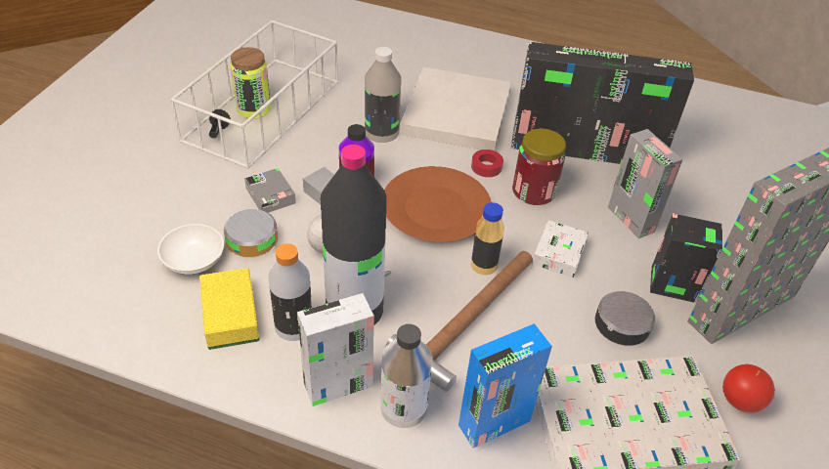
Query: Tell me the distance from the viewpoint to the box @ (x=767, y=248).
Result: 1.04 m
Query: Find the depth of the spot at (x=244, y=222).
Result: 1.26 m
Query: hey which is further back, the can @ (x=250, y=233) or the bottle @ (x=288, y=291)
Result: The can
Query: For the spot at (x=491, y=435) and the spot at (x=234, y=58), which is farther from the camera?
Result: The spot at (x=234, y=58)
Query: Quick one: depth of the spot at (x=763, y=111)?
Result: 1.61 m
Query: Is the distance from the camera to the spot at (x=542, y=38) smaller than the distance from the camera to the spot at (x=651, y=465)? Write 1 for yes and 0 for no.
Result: 0
